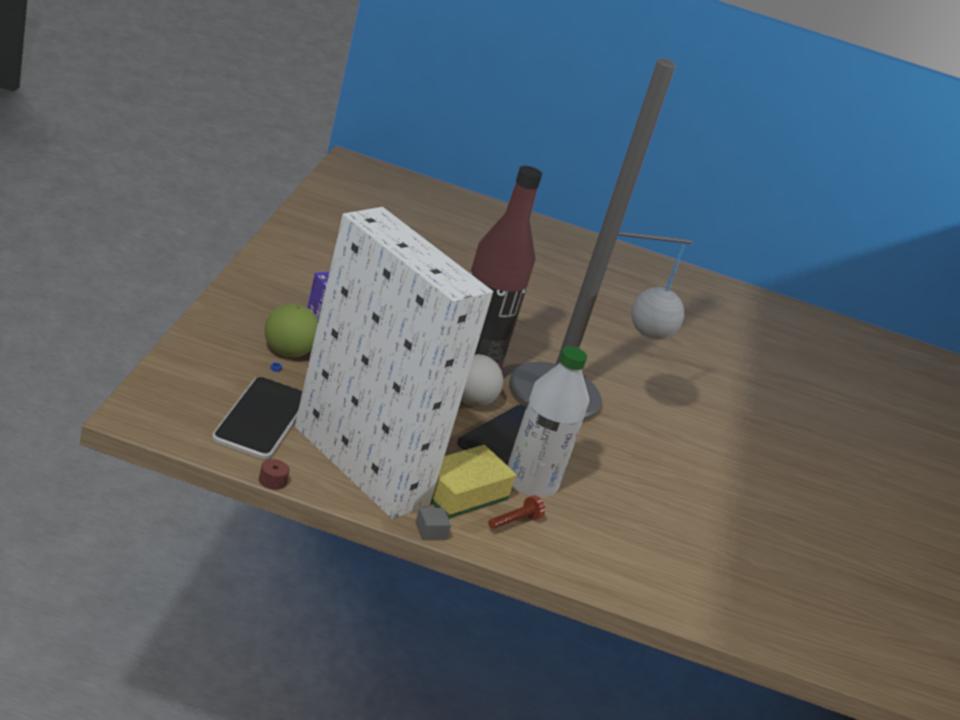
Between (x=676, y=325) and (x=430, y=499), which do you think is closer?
(x=430, y=499)

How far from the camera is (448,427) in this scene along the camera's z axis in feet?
5.193

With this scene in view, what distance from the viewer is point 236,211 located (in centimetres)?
357.2

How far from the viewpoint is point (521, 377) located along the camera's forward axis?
6.256 feet

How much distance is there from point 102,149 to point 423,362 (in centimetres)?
240.4

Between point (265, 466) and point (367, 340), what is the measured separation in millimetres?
184

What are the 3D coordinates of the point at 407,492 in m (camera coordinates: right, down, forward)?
(-0.081, 0.148, 1.599)

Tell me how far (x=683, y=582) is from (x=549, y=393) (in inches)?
10.49

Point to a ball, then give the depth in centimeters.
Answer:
(482, 382), 180.3 centimeters

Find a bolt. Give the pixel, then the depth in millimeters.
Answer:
(528, 510), 1656 millimeters

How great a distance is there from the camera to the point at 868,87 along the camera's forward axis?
85.45 inches

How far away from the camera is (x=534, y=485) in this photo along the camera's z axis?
170.5 centimetres

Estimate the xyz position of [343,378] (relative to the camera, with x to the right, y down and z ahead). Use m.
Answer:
(-0.155, 0.021, 1.619)

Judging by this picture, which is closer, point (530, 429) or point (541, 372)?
point (530, 429)

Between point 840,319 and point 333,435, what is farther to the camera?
point 840,319

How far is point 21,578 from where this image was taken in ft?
7.651

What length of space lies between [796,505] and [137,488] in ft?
4.183

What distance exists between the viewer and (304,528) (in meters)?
2.616

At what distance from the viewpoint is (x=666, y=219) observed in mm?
2343
